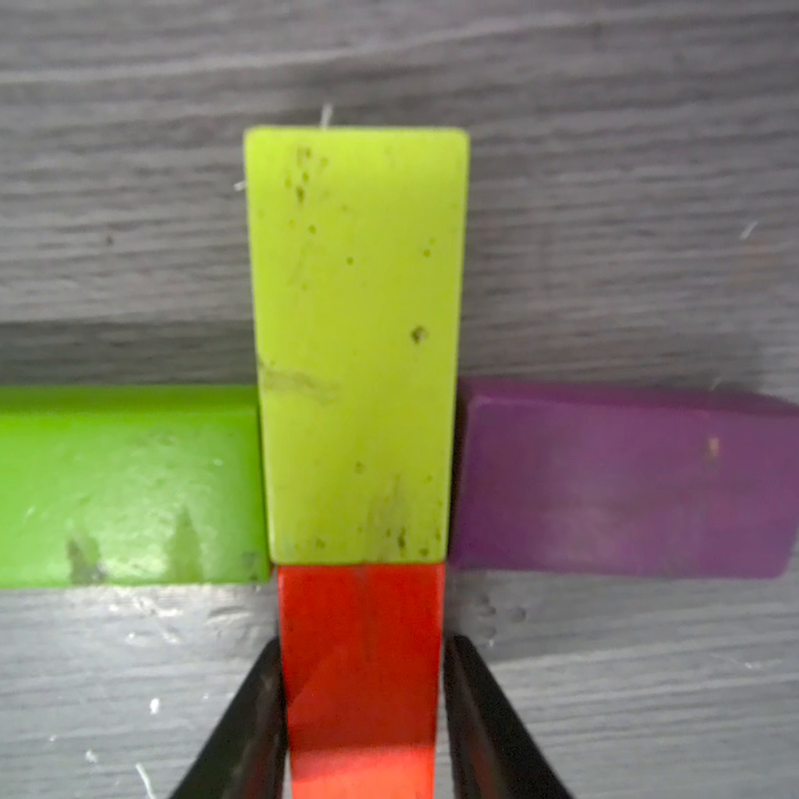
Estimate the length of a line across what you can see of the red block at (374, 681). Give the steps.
Real span ~ 2.7 cm
Opposite edges: (284, 681), (439, 681)
Apparent span = 439 - 284 = 155 px
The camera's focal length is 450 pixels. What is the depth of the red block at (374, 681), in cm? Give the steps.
Depth = focal length * real span / apparent span = 450 * 2.7 / 155 = 7.8 cm
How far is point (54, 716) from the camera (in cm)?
9.6
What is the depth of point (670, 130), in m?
0.067
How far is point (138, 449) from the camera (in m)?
0.067
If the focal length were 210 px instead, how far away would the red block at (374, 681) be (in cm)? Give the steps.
Depth = focal length * real span / apparent span = 210 * 2.7 / 155 = 3.7 cm
